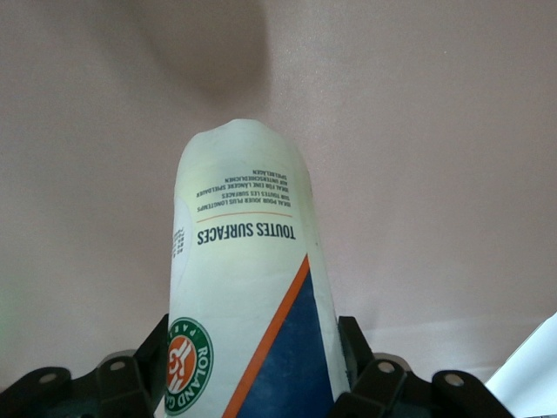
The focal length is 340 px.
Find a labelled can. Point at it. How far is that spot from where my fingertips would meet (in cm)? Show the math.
Where the fingertips would meet: pixel (260, 340), depth ≈ 16.4 cm
Labelled can: pixel (256, 352), depth ≈ 10.9 cm
Ahead = object depth − fingertip depth = 10.9 − 16.4 = -5.5 cm
Right of the fingertips ≈ 0.2 cm
Down from the fingertips ≈ -1.7 cm
Straight-line distance = √(ahead² + right² + down²) = √((-5.5)² + 0.2² + (-1.7)²) = 5.8 cm
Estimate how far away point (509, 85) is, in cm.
25.3
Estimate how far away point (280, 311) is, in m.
0.117
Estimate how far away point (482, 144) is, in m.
0.289
